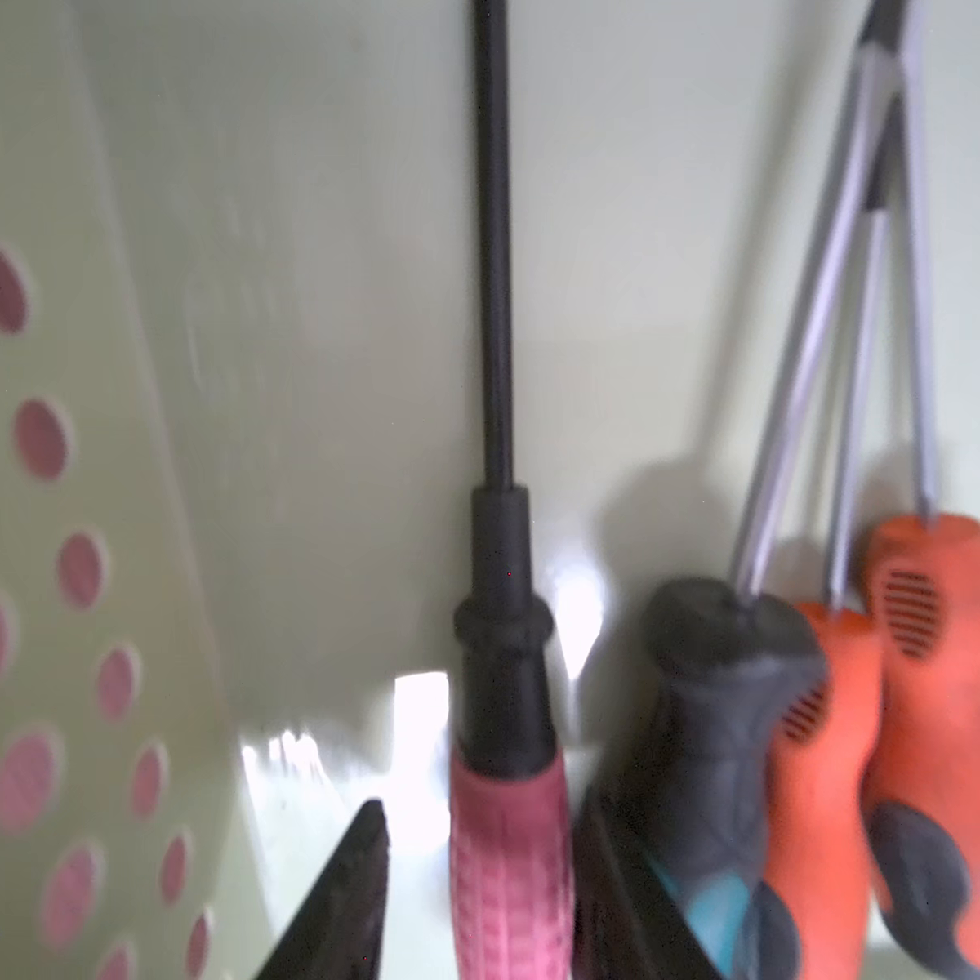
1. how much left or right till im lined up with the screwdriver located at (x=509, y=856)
right 3mm
